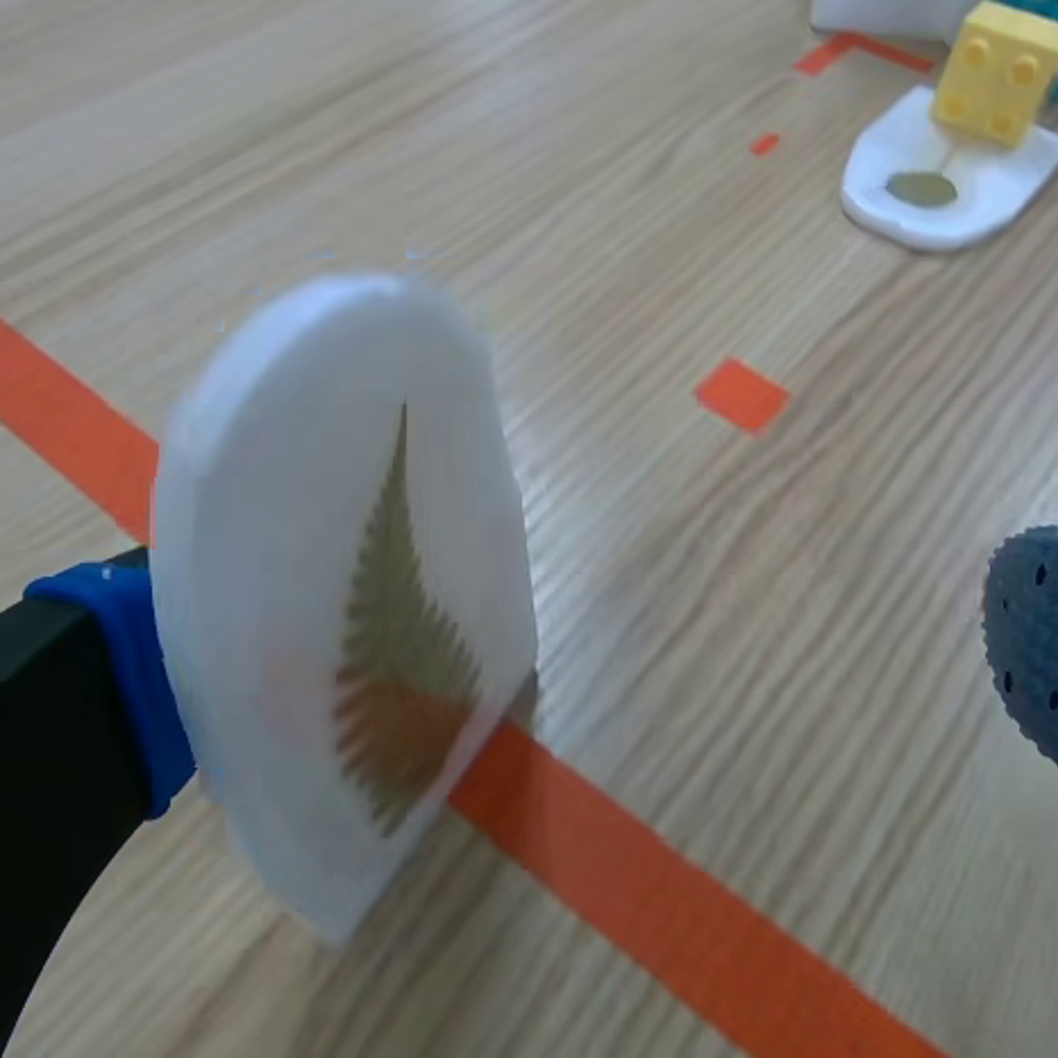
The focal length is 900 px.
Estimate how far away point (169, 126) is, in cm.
28.8
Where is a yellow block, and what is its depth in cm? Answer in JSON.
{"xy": [1009, 57], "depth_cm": 27.5}
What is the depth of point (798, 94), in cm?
32.0
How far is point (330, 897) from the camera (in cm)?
13.4
